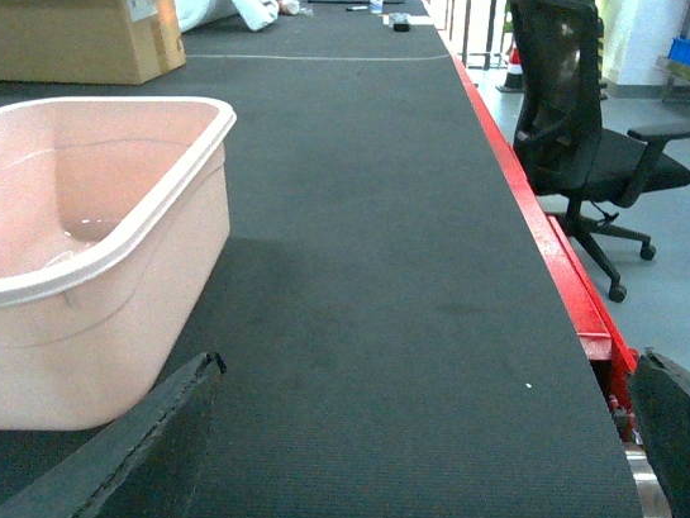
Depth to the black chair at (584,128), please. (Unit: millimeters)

1593 millimeters.

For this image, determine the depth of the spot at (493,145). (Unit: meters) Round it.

0.84 meters.

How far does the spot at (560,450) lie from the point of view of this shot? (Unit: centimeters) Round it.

33 centimeters.

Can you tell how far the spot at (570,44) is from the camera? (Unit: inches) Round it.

57 inches.

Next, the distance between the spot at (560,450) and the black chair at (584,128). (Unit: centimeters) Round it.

151 centimeters.

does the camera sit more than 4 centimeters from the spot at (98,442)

Yes.

